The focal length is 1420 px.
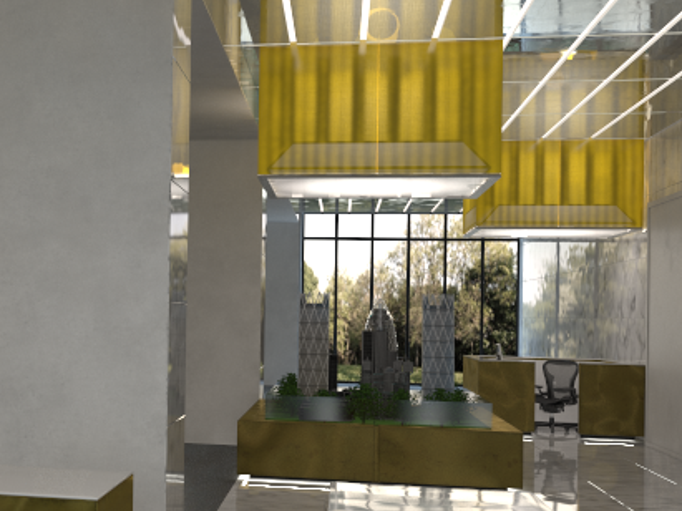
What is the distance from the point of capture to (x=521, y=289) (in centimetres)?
5014

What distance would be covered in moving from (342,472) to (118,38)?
31.1ft

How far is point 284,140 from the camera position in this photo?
1952cm

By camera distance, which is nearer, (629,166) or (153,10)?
(153,10)

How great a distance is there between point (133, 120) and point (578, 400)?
65.7 ft

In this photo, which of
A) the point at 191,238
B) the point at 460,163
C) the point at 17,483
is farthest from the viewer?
the point at 191,238

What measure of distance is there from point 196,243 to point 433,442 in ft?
23.8

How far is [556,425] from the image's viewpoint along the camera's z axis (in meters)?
31.6

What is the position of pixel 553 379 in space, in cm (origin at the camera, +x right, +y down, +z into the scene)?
(423, 261, 3205)

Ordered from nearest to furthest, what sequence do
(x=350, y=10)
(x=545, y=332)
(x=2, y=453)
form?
(x=2, y=453), (x=350, y=10), (x=545, y=332)

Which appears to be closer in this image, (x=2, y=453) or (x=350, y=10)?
(x=2, y=453)

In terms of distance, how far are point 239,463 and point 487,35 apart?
645cm

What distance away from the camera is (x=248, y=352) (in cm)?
2528

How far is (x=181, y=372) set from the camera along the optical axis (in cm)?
1256

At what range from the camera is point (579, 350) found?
125 ft

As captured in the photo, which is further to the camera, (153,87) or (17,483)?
(153,87)

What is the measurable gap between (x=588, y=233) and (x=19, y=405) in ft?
71.9

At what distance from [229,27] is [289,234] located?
30.4 meters

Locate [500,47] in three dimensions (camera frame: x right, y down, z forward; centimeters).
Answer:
(194, -267, 1957)

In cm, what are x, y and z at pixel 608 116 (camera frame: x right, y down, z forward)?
(446, -241, 2714)

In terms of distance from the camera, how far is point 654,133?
2958cm

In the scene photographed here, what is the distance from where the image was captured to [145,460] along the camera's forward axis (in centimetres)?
1150

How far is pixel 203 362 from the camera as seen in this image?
25271mm
